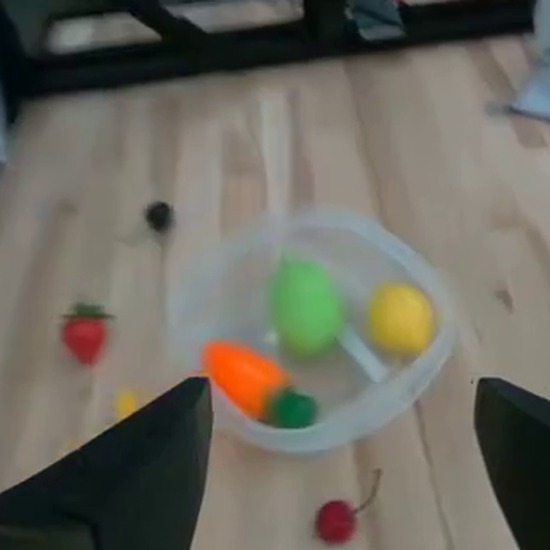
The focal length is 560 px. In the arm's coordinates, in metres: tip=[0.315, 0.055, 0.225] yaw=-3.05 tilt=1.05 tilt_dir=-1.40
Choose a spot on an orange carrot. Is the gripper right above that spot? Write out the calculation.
Orange carrot: pixel (242, 372)
Spot straight below the gripper: below the image
Offset right in the image ≈ -0.074 m
Offset up in the image ≈ 0.130 m
Image right, in the arm's axes = (cos(yaw), sin(yaw)) = (cos(-3.05), sin(-3.05)) = (-0.996, -0.091)
Image up, in the arm's axes = (-sin(yaw), cos(yaw)) = (0.091, -0.996)
Move = offset right · image right + offset up · image up = -0.074 · (-0.996, -0.091) + 0.130 · (0.091, -0.996) = (0.086, -0.123) m
Target = tip + move = (0.315, 0.055) + (0.086, -0.123) = (0.401, -0.068) m
Length of the move = √(0.086² + (-0.123)²) = 0.150 m
Lined up (within 0.02 m)? 0.150 ≥ 0.02, so no
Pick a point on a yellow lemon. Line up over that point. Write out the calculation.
Yellow lemon: pixel (398, 317)
Spot straight below the gripper: below the image
Offset right in the image ≈ 0.025 m
Offset up in the image ≈ 0.167 m
Image right, in the arm's axes = (cos(yaw), sin(yaw)) = (cos(-3.05), sin(-3.05)) = (-0.996, -0.091)
Image up, in the arm's axes = (-sin(yaw), cos(yaw)) = (0.091, -0.996)
Move = offset right · image right + offset up · image up = 0.025 · (-0.996, -0.091) + 0.167 · (0.091, -0.996) = (-0.010, -0.169) m
Target = tip + move = (0.315, 0.055) + (-0.010, -0.169) = (0.305, -0.114) m
Length of the move = √((-0.010)² + (-0.169)²) = 0.169 m
Already lined up (within 0.02 m)? 0.169 ≥ 0.02, so no
